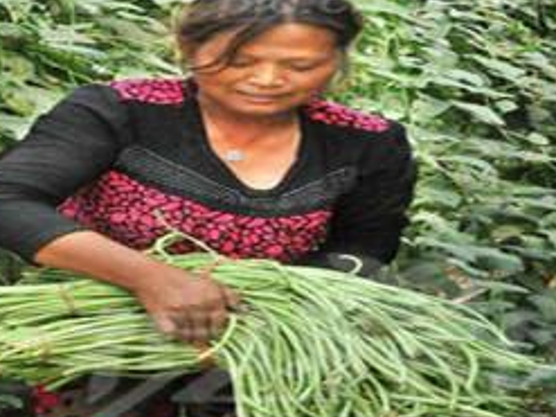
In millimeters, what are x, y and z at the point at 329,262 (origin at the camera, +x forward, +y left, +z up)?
(2859, -77, -81)

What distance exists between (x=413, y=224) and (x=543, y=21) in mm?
1497

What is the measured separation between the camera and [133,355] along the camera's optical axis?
255 centimetres

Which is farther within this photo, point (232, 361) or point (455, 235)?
point (455, 235)

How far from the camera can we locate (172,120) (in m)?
2.79

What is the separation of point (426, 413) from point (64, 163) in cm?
62

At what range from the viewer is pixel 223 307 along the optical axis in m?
2.49

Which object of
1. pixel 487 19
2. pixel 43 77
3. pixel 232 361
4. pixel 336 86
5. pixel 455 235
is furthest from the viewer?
pixel 487 19

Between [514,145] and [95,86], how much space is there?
2.43m

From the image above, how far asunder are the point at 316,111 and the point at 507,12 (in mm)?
2639

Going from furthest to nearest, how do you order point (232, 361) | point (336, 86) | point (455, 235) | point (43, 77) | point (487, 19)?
point (487, 19), point (455, 235), point (43, 77), point (336, 86), point (232, 361)

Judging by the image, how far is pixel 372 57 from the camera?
436cm

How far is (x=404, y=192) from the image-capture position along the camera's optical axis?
296cm

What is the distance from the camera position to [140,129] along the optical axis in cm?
277

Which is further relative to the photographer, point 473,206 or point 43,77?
point 473,206

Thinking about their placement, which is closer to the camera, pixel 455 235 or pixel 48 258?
pixel 48 258

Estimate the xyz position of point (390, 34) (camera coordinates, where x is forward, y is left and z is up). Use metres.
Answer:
(4.56, -0.27, 0.41)

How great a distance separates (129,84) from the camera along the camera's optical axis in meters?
2.80

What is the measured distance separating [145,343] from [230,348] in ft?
0.43

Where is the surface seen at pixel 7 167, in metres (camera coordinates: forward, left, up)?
(2.67, 0.38, 0.06)

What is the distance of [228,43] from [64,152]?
276 mm

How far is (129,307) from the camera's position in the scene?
8.41 feet

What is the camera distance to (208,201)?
2.76 meters
